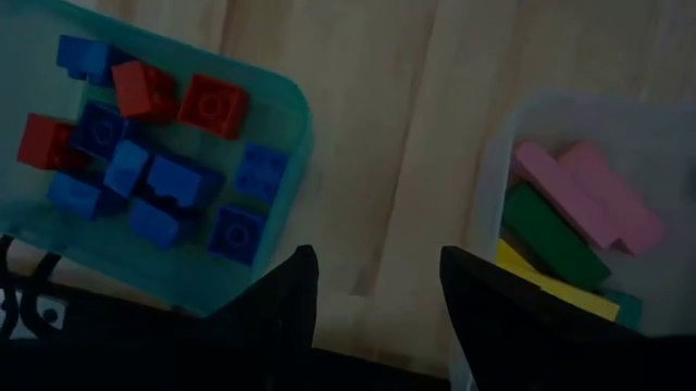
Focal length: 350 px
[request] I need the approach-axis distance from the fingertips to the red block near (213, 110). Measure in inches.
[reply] 5in more.
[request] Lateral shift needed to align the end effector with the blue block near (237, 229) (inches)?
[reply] Just about 3in to the left.
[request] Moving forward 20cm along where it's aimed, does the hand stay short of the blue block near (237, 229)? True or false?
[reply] false
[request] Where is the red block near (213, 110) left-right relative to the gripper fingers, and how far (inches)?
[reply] Probably 4in to the left.
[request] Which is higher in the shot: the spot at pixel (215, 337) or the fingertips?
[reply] In the shot, the fingertips appear higher than the spot at pixel (215, 337).
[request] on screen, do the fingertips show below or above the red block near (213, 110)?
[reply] The fingertips appear below the red block near (213, 110) in the photo.
